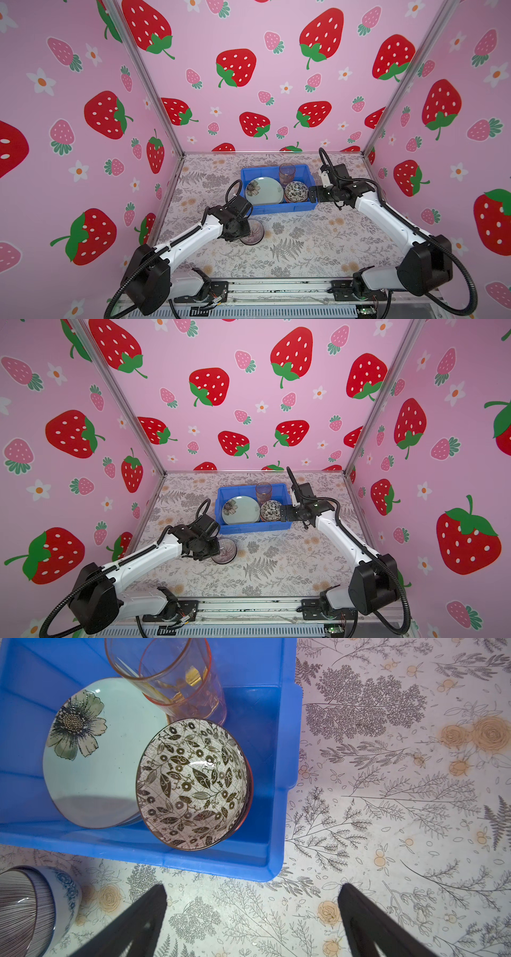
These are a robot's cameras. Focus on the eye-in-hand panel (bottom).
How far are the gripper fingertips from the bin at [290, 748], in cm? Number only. 11.4
